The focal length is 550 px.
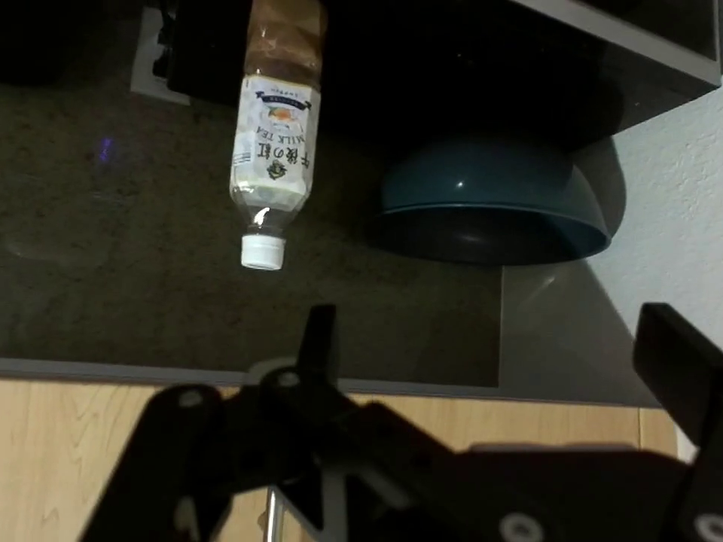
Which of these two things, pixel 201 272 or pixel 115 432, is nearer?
pixel 115 432

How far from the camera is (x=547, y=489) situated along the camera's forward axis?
0.085 metres

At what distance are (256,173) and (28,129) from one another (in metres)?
0.405

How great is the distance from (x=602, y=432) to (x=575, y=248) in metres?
0.278

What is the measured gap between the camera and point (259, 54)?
1.425ft

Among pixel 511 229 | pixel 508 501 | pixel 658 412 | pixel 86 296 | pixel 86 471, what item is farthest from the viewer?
pixel 511 229

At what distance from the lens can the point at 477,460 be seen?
0.279ft

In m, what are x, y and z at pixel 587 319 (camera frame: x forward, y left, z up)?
(0.718, -0.300, -0.064)

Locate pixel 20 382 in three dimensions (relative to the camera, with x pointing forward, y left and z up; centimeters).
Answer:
(33.4, 19.9, -6.5)

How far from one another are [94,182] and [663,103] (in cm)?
66.3

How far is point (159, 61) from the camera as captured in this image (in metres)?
0.708

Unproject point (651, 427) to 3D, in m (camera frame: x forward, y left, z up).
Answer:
(0.541, -0.291, -0.157)

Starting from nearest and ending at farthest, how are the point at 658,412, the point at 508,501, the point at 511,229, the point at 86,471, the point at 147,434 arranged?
1. the point at 508,501
2. the point at 147,434
3. the point at 86,471
4. the point at 658,412
5. the point at 511,229

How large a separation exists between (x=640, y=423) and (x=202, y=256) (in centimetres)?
53.6

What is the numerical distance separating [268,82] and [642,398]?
53.9cm

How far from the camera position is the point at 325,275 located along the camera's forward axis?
77.3 cm

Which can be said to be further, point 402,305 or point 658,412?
point 402,305

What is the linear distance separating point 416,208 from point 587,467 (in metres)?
0.521

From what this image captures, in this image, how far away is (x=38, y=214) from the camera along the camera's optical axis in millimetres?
647

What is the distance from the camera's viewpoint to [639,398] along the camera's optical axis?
0.636 m

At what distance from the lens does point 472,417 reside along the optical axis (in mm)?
465

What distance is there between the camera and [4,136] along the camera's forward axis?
645 mm

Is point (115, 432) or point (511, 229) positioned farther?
point (511, 229)
